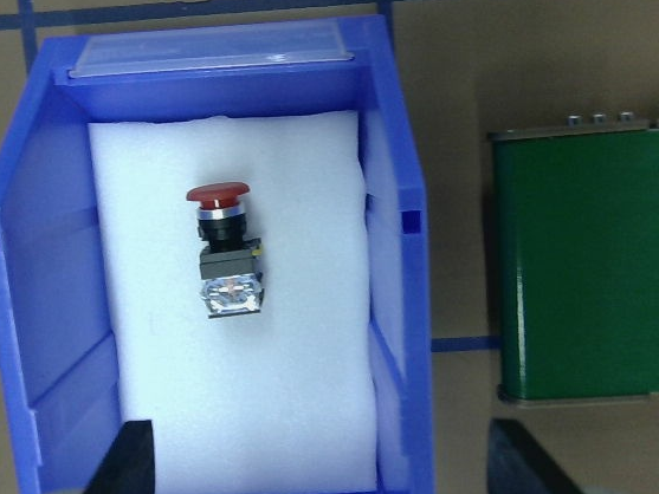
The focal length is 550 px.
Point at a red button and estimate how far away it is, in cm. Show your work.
Pixel: (221, 195)
Edges: (187, 199), (245, 192)
Apparent size = sqrt((245 - 187)**2 + (199 - 192)**2) = 58 px
Actual size ~ 3.4 cm
Distance from the camera = focal length * actual size / apparent size = 550 * 3.4 / 58 = 32.2 cm
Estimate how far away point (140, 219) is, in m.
0.354
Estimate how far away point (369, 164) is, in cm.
31.3
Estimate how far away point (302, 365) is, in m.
0.366
